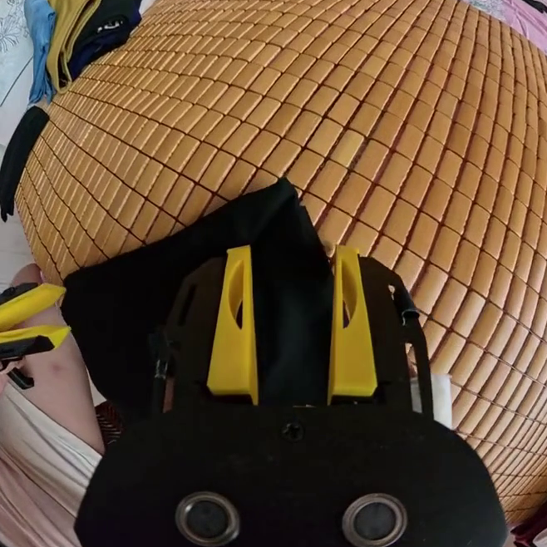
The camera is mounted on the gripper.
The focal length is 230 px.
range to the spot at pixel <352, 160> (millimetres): 181
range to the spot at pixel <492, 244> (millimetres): 154
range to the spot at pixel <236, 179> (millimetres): 198
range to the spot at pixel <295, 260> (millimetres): 183
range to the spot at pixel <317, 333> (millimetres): 179
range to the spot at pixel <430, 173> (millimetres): 168
